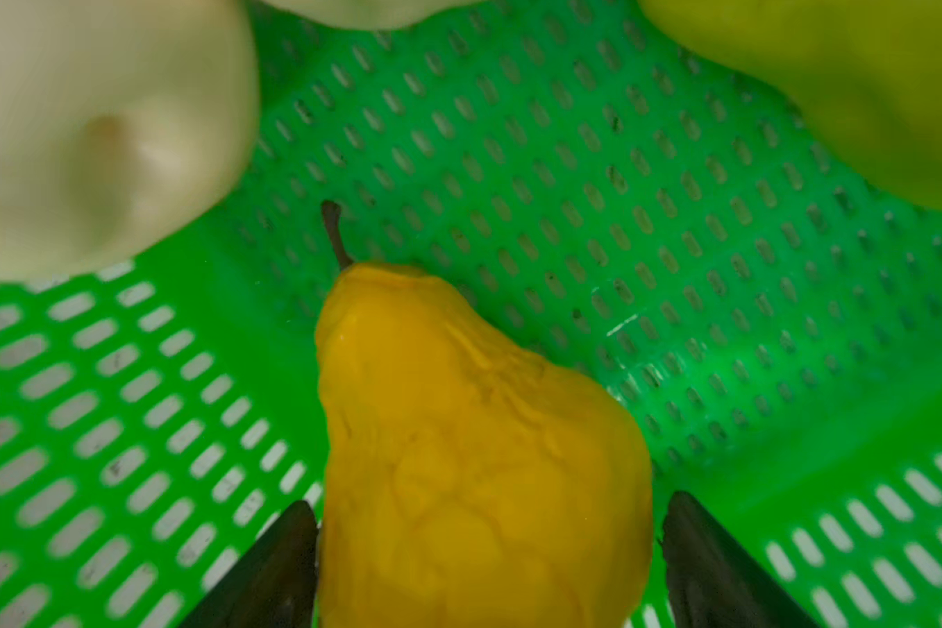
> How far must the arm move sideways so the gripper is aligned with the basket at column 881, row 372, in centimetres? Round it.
right by 10 cm
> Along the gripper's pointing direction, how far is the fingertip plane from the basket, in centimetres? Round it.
3 cm
